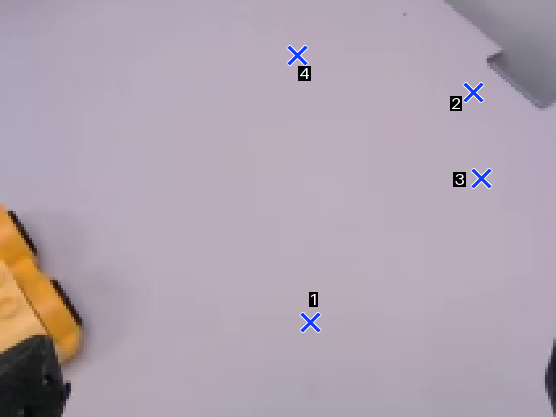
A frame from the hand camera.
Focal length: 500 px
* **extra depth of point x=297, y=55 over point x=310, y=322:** 0.110 metres.
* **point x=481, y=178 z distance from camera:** 0.348 metres.
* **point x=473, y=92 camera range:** 0.395 metres.
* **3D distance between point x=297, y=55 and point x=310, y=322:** 0.213 metres.
